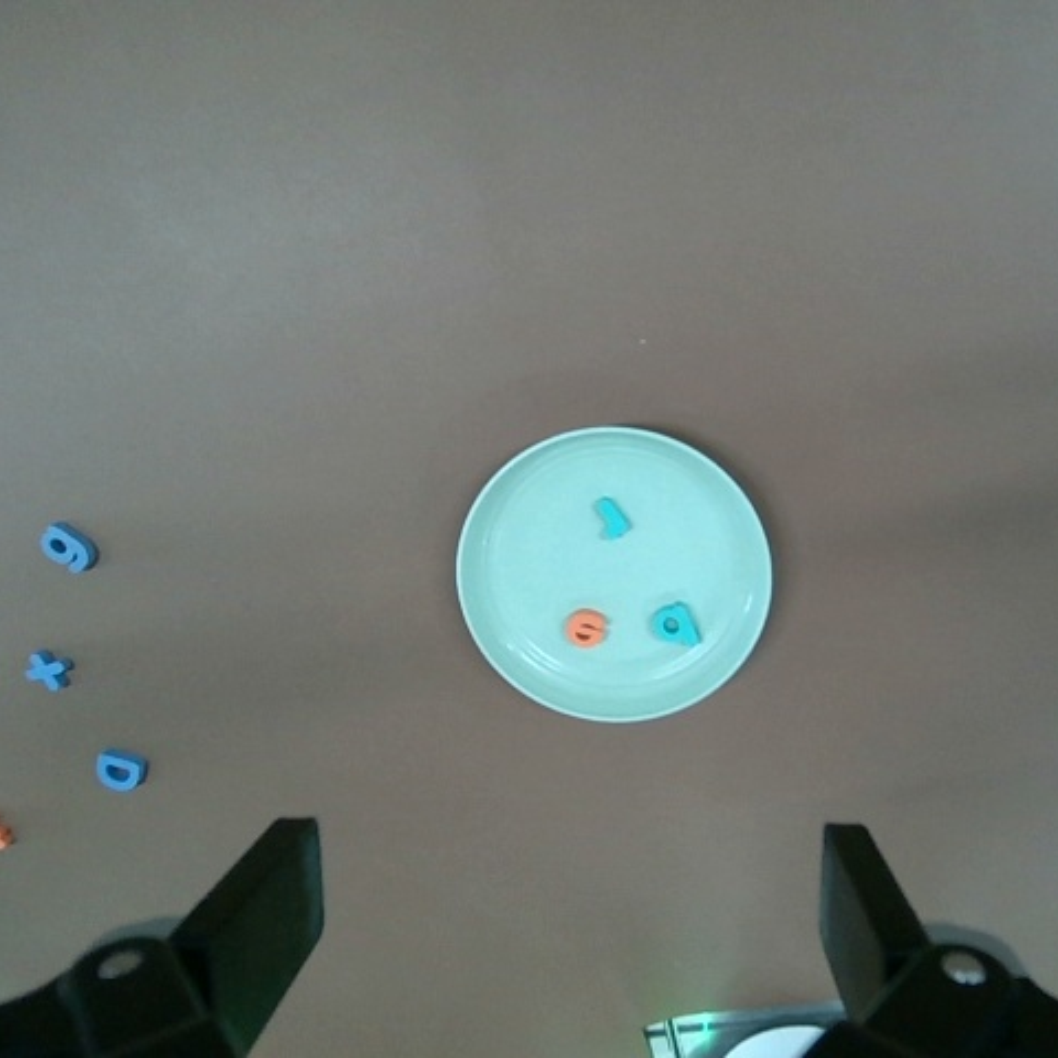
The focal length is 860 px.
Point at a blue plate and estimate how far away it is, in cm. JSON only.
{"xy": [618, 523], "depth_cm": 54.4}
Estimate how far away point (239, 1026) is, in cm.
11.9
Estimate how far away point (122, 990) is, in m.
0.101
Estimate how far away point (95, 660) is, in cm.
60.6
